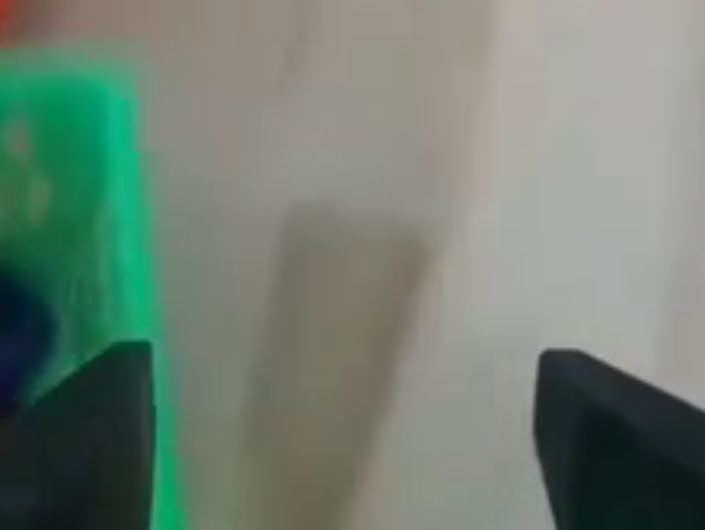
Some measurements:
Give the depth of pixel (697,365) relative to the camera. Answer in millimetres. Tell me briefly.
It's roughly 226 mm from the lens.
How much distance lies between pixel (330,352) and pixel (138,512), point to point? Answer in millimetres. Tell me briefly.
That's roughly 118 mm.
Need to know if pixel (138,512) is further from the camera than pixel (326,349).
no
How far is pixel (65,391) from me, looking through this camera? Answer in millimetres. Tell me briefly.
I'd estimate 92 mm.
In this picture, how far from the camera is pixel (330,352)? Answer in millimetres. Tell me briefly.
Roughly 212 mm.
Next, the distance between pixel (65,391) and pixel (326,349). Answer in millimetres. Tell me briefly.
122 mm
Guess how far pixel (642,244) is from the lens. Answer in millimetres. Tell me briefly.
229 mm or so.
